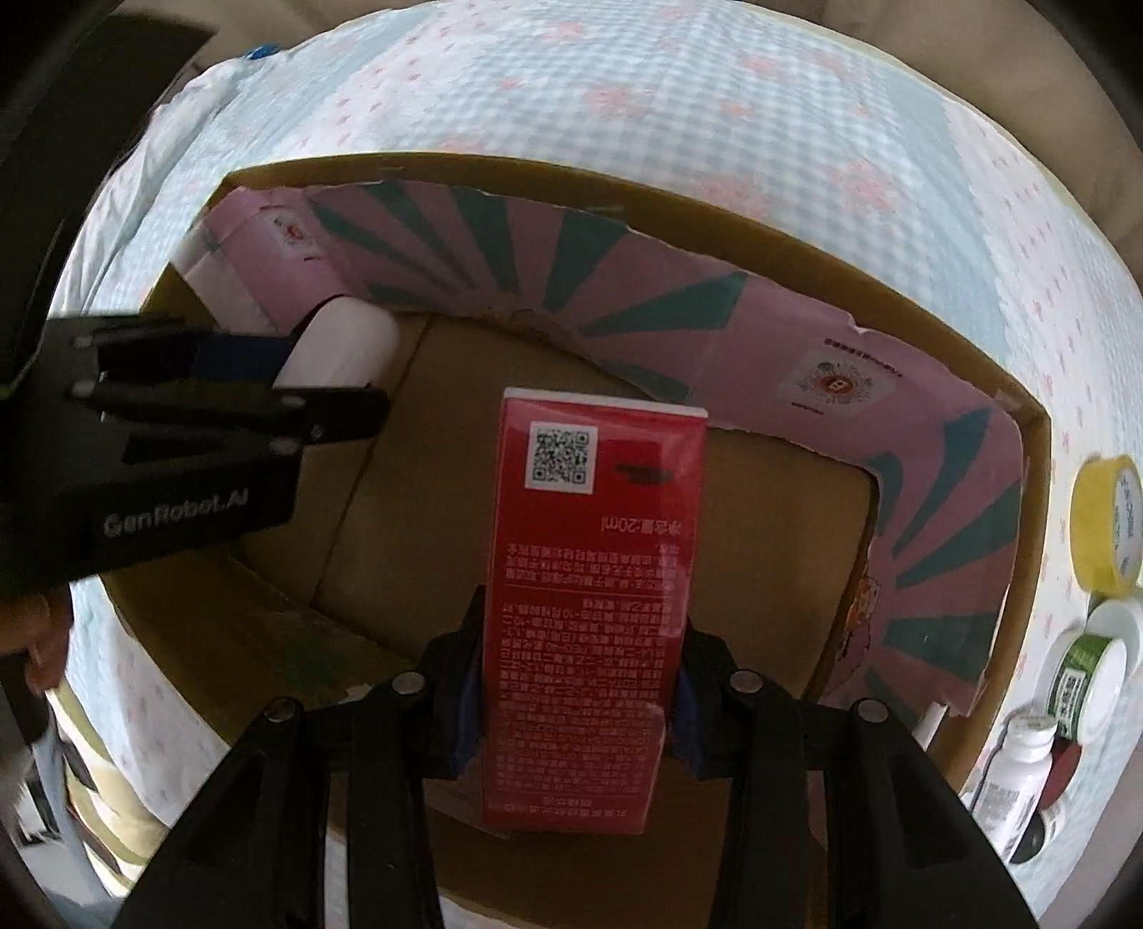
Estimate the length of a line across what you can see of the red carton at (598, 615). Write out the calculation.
True span ≈ 4.1 cm
Endpoints: (486, 606), (684, 623)
Span in the image = √((684 - 486)² + (623 - 606)²) = 199 px
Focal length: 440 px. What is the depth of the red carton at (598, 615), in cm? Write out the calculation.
Distance = focal length × true span / span in the image = 440 × 4.1 / 199 = 9.1 cm
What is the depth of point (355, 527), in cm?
17.2
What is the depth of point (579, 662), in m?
0.085
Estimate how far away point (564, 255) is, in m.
0.109
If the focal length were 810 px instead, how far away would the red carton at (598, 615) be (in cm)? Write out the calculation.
Distance = focal length × true span / span in the image = 810 × 4.1 / 199 = 16.7 cm
